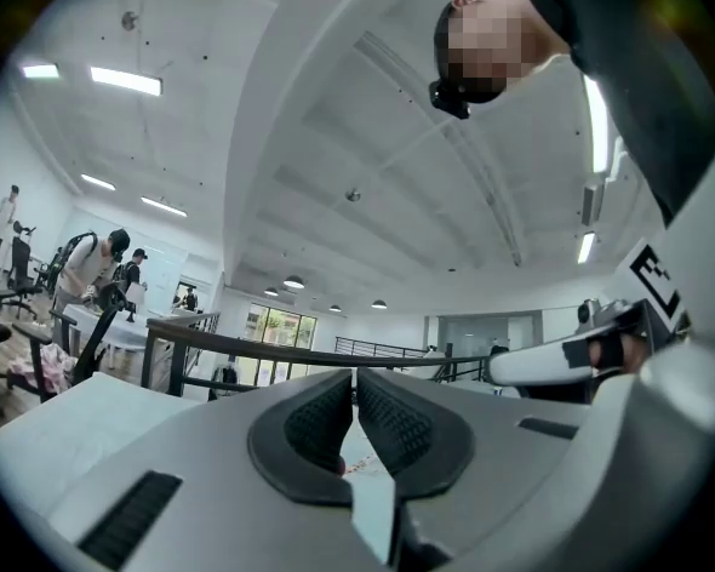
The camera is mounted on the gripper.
(1) Which of the surface at (313, 218) or the surface at (244, 267) is the shorter distance from the camera?
Solution: the surface at (313, 218)
(2) Determine whether the surface at (327, 146) is positioned farther from the camera than the surface at (442, 325). (yes/no)
Solution: no
(3) What depth does the camera see the surface at (398, 281) at? No need to be exact.
Solution: 6.9 meters
(4) How far does the camera sit from the surface at (321, 133)? No need to be exact.
Solution: 2.1 meters
